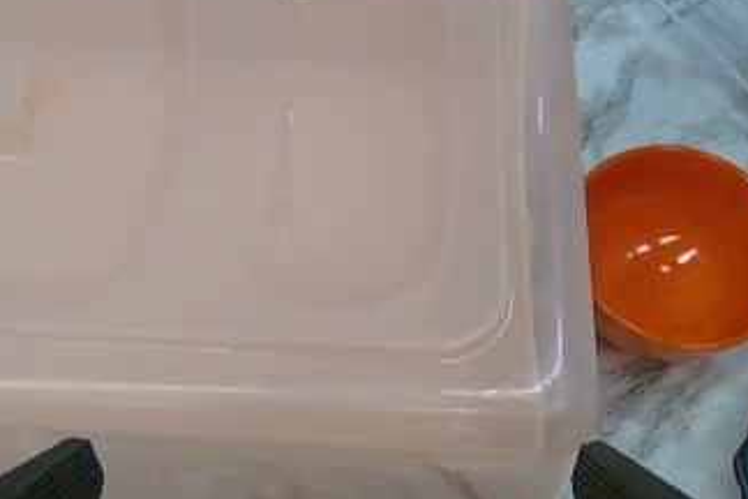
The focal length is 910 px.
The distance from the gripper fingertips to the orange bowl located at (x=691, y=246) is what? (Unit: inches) approx 14.4 in
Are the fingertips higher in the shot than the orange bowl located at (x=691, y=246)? no
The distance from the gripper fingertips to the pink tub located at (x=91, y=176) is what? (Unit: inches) approx 5.6 in
